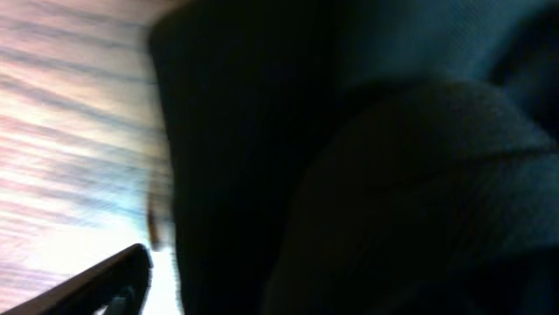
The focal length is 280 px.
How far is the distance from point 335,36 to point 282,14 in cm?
1.7

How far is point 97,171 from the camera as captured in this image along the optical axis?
93 millimetres

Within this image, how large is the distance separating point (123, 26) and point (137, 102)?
0.069ft

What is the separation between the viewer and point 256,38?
81 millimetres

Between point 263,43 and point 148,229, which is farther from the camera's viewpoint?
point 148,229

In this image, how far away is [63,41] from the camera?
0.255ft

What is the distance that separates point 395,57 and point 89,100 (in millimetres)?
93

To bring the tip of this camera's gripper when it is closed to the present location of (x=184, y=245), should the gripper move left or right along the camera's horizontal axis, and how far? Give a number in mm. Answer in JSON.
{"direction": "left", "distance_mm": 33}

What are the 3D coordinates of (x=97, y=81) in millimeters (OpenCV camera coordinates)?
(-53, -22, 82)

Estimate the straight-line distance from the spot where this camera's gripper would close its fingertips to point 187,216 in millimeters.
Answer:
34

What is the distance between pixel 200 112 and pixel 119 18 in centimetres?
3.3

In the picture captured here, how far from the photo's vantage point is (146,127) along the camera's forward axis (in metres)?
0.088

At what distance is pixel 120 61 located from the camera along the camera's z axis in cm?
8.1

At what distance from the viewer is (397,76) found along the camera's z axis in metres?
0.088

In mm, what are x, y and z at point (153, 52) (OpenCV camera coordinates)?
(-35, -30, 80)

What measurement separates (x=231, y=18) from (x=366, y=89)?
4.5 centimetres

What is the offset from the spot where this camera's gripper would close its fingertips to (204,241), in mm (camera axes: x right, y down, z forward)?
(-26, -4, 7)

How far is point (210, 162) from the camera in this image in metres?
0.093

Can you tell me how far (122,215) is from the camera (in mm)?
99

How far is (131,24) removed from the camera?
0.077 metres

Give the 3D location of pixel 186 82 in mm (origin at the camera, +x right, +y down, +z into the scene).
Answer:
(-27, -22, 84)

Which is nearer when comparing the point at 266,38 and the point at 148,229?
the point at 266,38

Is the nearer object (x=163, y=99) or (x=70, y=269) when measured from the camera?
(x=163, y=99)

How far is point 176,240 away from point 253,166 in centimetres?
4.0
